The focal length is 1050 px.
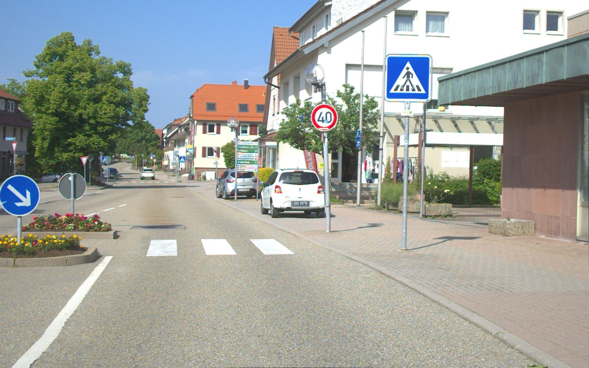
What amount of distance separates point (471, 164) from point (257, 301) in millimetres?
36920

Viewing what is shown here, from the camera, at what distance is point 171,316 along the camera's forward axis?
10.7 metres

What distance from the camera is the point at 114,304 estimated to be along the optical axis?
37.5 ft

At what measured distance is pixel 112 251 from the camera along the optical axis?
18655mm

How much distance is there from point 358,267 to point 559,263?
3076 mm

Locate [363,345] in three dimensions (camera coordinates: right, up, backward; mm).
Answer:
(616, -1413, -9068)

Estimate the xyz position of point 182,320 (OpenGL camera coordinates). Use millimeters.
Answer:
(-1093, -1385, -10457)

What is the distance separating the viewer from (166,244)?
20406mm

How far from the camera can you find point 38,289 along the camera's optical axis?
1288cm

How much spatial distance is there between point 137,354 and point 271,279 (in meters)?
5.67

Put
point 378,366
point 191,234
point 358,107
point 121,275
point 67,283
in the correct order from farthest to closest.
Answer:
point 358,107
point 191,234
point 121,275
point 67,283
point 378,366

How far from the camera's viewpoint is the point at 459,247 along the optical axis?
1930 centimetres

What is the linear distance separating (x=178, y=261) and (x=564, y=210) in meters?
8.42

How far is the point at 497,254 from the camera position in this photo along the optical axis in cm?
1770

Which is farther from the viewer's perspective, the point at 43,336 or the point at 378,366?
the point at 43,336

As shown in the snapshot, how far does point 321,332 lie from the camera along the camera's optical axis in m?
9.63

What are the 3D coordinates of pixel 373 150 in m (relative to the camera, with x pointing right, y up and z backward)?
(3.74, 1.36, -48.57)

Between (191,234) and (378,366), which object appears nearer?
(378,366)

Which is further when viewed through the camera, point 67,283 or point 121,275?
point 121,275

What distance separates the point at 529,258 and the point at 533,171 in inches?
253

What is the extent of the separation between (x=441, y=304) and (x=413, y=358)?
3345 millimetres

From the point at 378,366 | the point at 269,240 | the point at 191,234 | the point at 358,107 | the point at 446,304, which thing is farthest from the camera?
the point at 358,107

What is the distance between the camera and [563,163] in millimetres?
21095
